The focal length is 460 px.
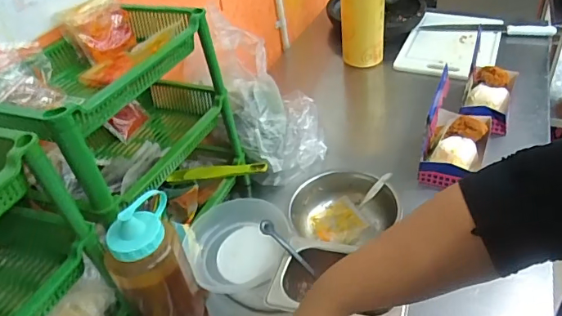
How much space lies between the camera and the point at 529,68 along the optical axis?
1.23m

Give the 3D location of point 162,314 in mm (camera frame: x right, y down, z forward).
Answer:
(-147, 199, 621)

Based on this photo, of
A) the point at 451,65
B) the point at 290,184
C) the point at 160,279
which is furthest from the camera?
the point at 451,65

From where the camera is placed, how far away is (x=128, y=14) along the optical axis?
0.72 meters

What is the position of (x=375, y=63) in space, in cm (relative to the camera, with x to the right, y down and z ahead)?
(25.1, -25.2, 117.4)

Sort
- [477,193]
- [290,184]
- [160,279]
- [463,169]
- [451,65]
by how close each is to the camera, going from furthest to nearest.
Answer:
1. [451,65]
2. [290,184]
3. [463,169]
4. [160,279]
5. [477,193]

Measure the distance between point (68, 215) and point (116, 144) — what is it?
26.0 centimetres

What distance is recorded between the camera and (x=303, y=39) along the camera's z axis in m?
1.34

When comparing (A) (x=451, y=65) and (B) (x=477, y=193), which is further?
(A) (x=451, y=65)

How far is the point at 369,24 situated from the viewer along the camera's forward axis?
1103mm

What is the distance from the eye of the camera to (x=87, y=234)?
0.56m

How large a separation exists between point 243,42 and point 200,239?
1.317 feet

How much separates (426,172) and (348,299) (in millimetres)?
429

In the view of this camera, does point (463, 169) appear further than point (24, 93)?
Yes

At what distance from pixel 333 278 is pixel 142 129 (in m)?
0.51

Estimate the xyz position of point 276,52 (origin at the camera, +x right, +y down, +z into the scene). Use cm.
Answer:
(-1.1, -29.9, 127.9)

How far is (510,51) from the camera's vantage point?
48.04 inches

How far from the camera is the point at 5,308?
576mm

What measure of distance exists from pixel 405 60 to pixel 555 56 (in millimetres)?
502

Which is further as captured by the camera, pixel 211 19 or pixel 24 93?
pixel 211 19

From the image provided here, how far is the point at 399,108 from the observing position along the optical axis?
1.05 metres

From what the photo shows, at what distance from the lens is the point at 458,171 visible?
79.7 cm

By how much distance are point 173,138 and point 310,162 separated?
257 millimetres
